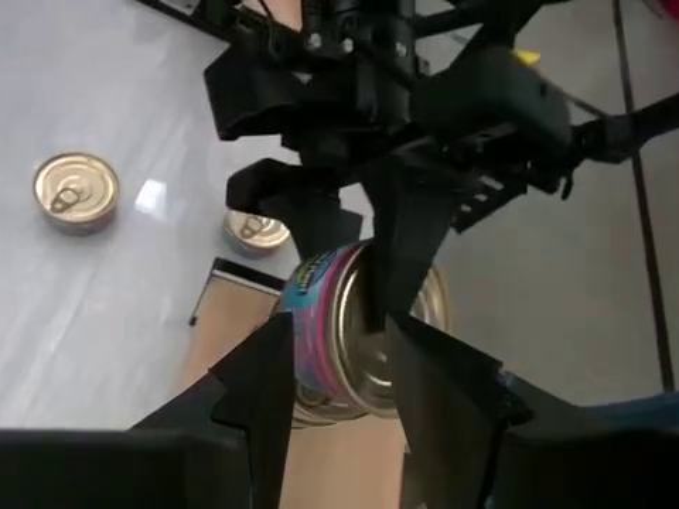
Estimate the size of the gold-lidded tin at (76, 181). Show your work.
Physical size ≈ 9.0 cm
Endpoints: (76, 153), (76, 233)
Size in pixels = 233 - 153 = 80 px
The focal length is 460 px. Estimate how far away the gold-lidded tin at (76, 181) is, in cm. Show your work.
Distance from the camera = focal length × physical size / size in pixels = 460 × 9.0 / 80 = 51.8 cm
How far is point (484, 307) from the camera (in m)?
1.721
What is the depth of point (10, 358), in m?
0.445
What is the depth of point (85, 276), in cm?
49.9
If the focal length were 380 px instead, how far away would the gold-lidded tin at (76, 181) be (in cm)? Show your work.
Distance from the camera = focal length × physical size / size in pixels = 380 × 9.0 / 80 = 42.8 cm
